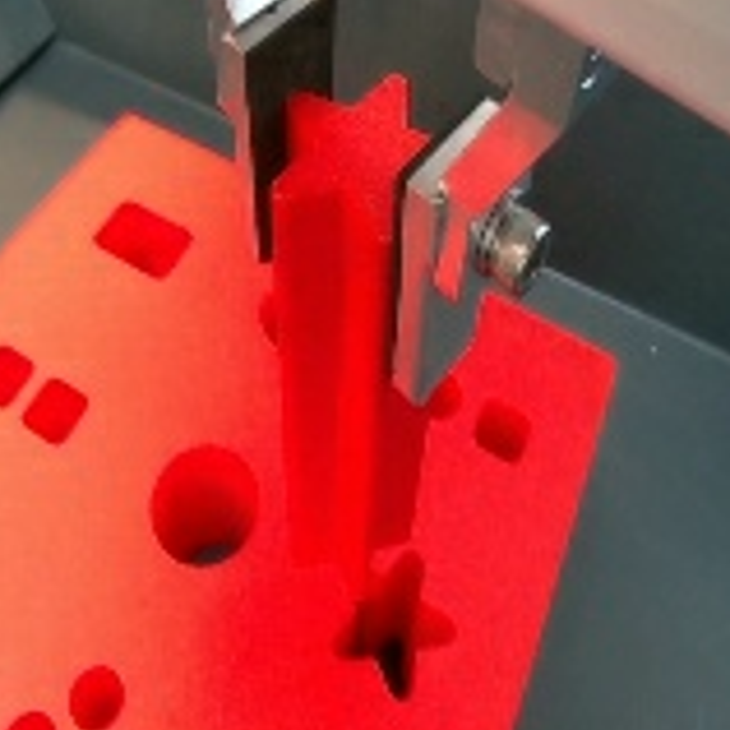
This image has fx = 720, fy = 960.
From the spot at <367, 140>, how far is the spot at <344, 533>? (in cm) -> 7.5 centimetres
From the spot at <140, 598>, how far is the spot at <653, 154>? (in cm) -> 25.1 centimetres
From the spot at <390, 455>, how far is the spot at <43, 621>? (in cm) -> 12.1 centimetres
By how much does the camera's distance to the spot at <653, 154> exceed its distance to the spot at <94, 325>? (in cm) -> 5.8 centimetres
The spot at <367, 140> and the spot at <344, 533>: which of them is farther from the lens? -> The spot at <344, 533>
For this image, determine the depth of the spot at <390, 455>. (in cm) -> 15.6 centimetres
Find the depth of the spot at <43, 621>. (in cm) -> 20.6 centimetres
